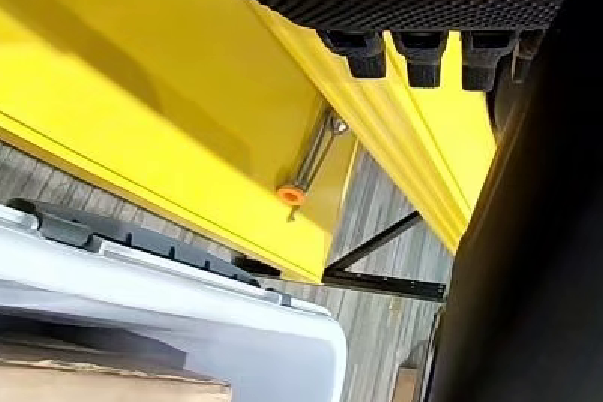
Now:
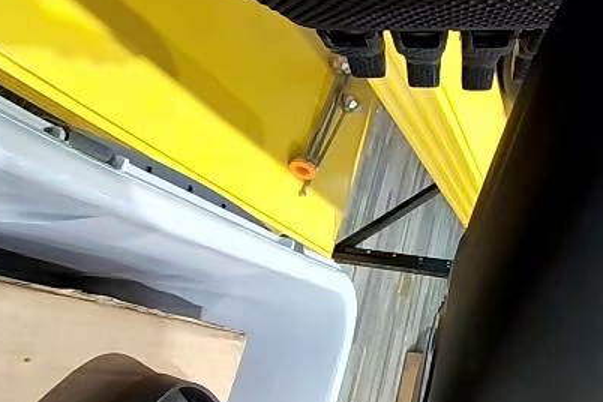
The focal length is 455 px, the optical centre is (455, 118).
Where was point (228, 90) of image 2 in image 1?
[213, 119]
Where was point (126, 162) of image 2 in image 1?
[104, 243]
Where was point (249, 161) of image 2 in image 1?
[235, 190]
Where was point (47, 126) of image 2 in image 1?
[19, 217]
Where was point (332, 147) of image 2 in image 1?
[321, 170]
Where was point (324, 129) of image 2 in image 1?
[314, 152]
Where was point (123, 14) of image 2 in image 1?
[103, 48]
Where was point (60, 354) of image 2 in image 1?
out of view
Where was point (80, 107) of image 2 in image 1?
[57, 147]
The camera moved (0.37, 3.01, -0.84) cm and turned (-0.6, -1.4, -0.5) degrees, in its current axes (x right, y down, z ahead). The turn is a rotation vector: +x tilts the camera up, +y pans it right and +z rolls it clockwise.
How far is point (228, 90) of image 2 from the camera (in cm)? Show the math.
In image 1: (213, 119)
Lens distortion: small
Without the rotation = (213, 119) rotated by (0.6, 1.4, 0.5) degrees = (227, 112)
Parallax in y = 112 - 90 = 22 px
Pixels from centre = 112 - 118 = -6 px
Depth = (focal length · move down - pixels from centre · move ahead) / parallax = (455 · 3.01 - (-6) · (-0.84)) / 22 = (1369.55 - 5.04) / 22 = 1364.51 / 22 = 62.0 cm
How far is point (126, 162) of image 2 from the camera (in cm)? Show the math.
In image 1: (104, 243)
Lens distortion: small
Without the rotation = (104, 243) rotated by (0.6, 1.4, 0.5) degrees = (121, 233)
Parallax in y = 233 - 162 = 71 px
Pixels from centre = 233 - 118 = 115 px
Depth = (focal length · move down - pixels from centre · move ahead) / parallax = (455 · 3.01 - 115 · (-0.84)) / 71 = (1369.55 - (-96.6)) / 71 = 1466.15 / 71 = 20.7 cm
